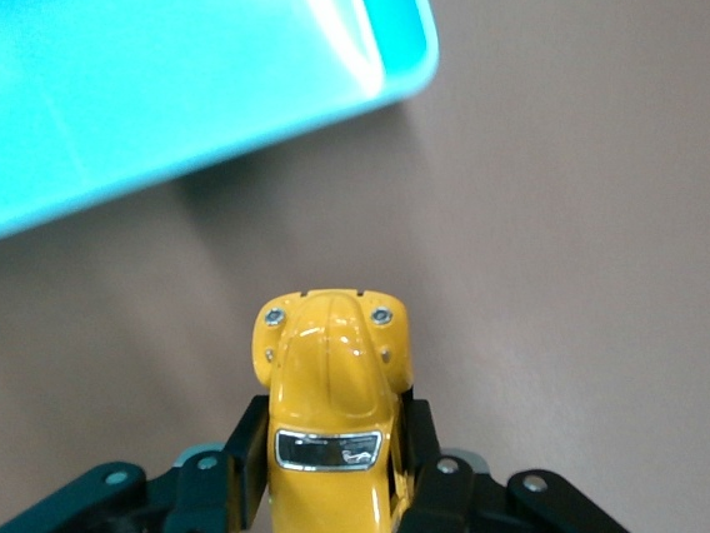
**Between the bin at (155, 66) and the car at (329, 378), which is at greater depth?
1. the car
2. the bin**
2.

